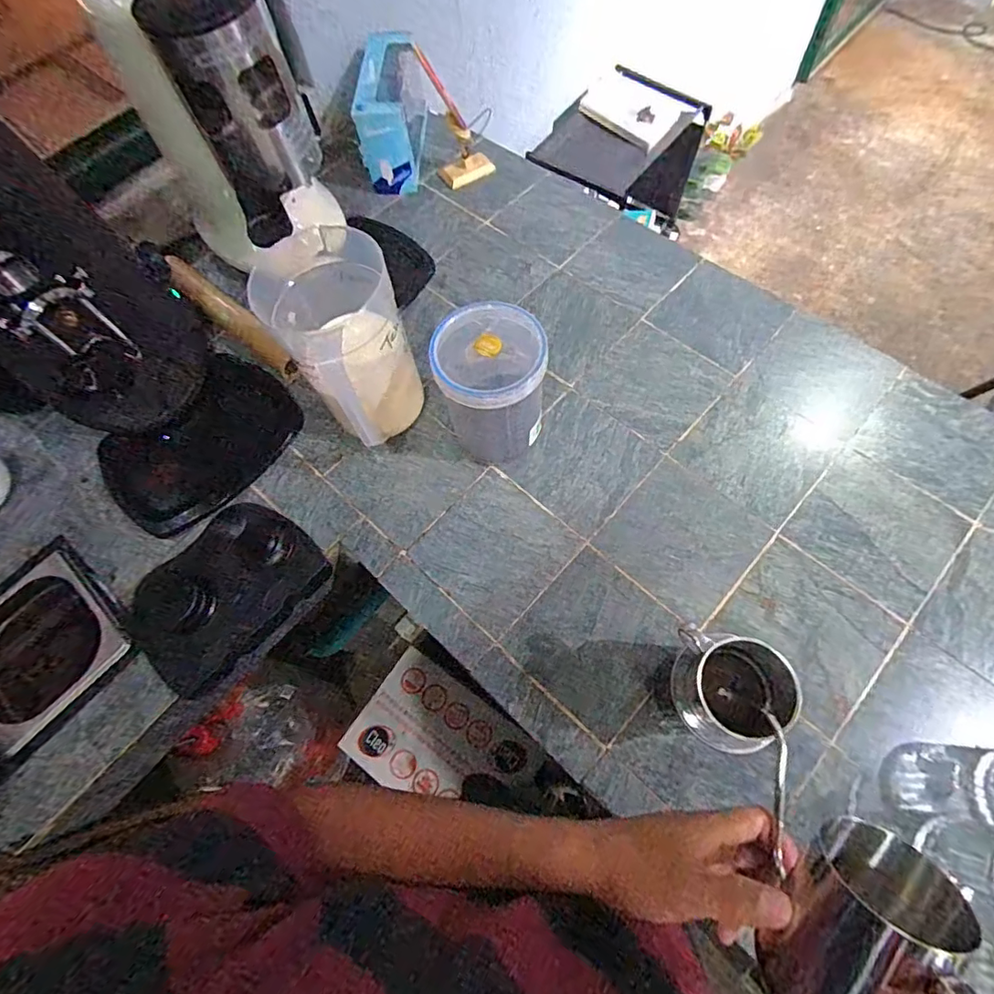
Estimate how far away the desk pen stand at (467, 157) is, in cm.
80.9
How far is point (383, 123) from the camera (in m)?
0.82
